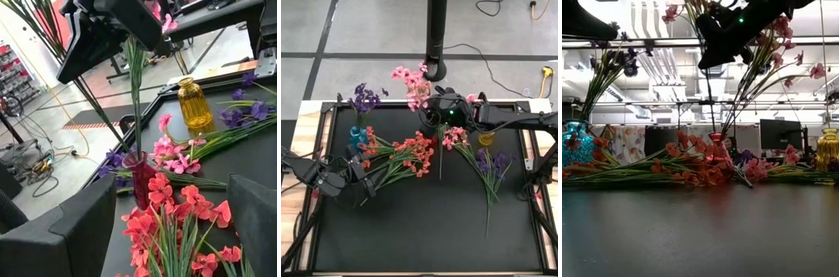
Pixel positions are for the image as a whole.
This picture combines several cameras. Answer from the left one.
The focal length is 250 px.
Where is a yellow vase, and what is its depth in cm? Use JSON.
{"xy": [194, 102], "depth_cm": 55.2}
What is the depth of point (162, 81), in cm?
355.4
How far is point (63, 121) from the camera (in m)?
3.836
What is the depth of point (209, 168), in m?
0.453
